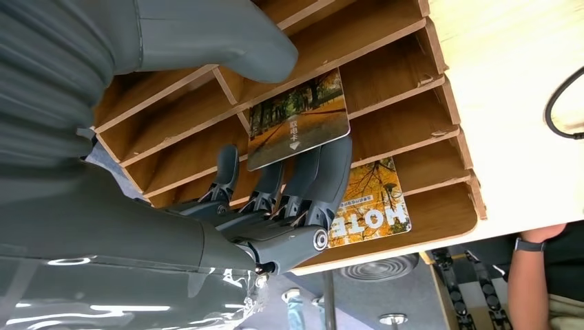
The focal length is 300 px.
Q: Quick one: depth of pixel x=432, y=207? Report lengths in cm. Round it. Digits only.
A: 18
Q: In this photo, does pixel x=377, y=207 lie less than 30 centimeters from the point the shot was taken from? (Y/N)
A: Y
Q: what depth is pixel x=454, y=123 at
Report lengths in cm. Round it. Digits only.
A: 14
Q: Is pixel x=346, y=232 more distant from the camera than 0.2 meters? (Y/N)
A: N
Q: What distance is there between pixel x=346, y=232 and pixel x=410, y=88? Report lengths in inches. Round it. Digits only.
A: 3
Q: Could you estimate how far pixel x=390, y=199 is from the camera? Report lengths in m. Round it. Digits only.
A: 0.16
